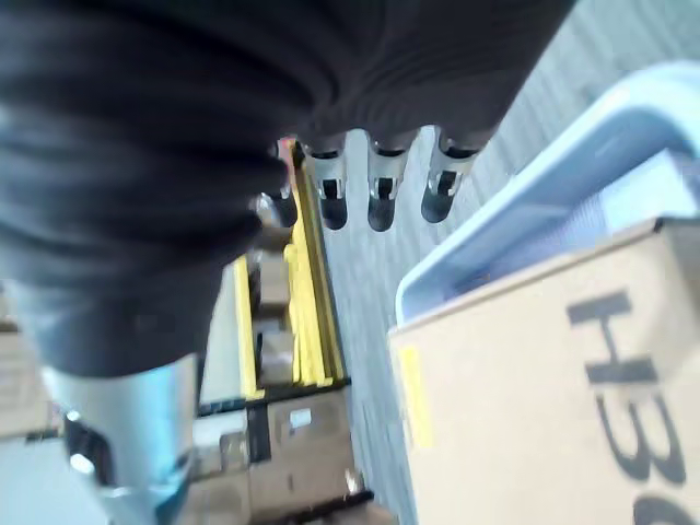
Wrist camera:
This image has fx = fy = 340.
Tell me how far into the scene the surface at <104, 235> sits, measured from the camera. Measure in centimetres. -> 5.4 cm
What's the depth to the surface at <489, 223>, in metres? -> 0.348 m
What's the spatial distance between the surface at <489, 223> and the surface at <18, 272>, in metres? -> 0.361 m
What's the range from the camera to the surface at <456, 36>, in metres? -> 0.063 m
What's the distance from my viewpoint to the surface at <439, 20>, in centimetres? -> 5.9 cm
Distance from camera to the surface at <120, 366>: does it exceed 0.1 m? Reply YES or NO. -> NO
